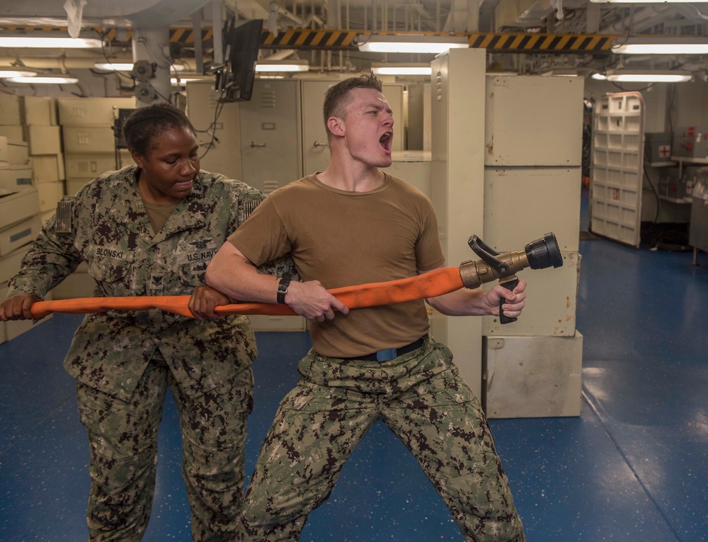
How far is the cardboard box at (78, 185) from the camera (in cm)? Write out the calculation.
Endpoints: (66, 180), (92, 179)
Actual size ≈ 31.7 cm
Size in the image = √((92 − 66)² + (180 − 179)²) = 26 px
Focal length ≈ 670 px
Depth = focal length × actual size / size in the image = 670 × 31.7 / 26 = 816.9 cm
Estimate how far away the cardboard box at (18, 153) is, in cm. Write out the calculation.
Endpoints: (3, 153), (28, 153)
Actual size ≈ 24.8 cm
Size in the image = 28 − 3 = 25 px
Depth = focal length × actual size / size in the image = 670 × 24.8 / 25 = 664.6 cm
